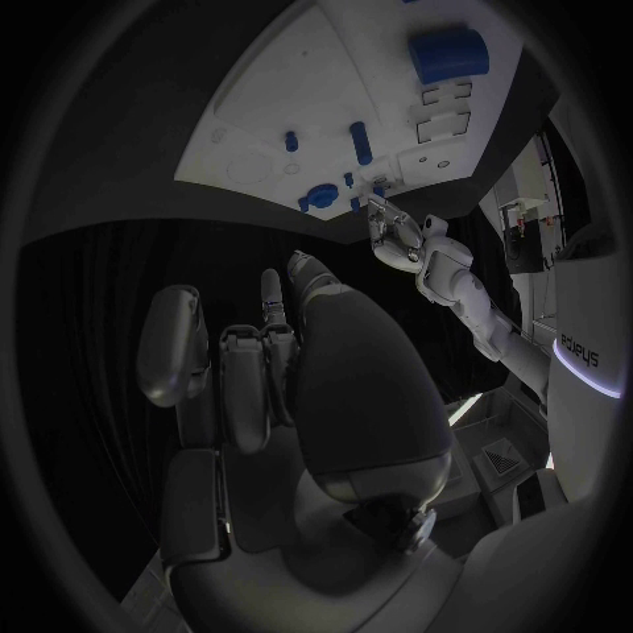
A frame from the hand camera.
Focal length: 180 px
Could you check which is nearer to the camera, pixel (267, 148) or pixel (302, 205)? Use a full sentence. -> Depth-wise, of pixel (267, 148) and pixel (302, 205), the nearer is pixel (267, 148).
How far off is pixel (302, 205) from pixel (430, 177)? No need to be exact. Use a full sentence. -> Going straight from pixel (430, 177) to pixel (302, 205) covers 10 in.
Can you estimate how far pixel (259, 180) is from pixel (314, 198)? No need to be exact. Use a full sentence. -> The distance of pixel (314, 198) from pixel (259, 180) is about 4 in.
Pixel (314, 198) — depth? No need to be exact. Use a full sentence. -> The distance between the lens and pixel (314, 198) is 12 in.
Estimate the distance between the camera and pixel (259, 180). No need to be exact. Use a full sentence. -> In camera coordinates, pixel (259, 180) has a depth of 9 in.
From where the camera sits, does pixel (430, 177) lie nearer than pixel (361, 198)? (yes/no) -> yes
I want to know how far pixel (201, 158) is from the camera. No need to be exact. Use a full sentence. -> The distance from the camera to pixel (201, 158) comes out to 6 in.
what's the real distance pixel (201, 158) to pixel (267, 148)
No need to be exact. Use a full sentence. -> distance from pixel (201, 158) to pixel (267, 148) is roughly 3 in
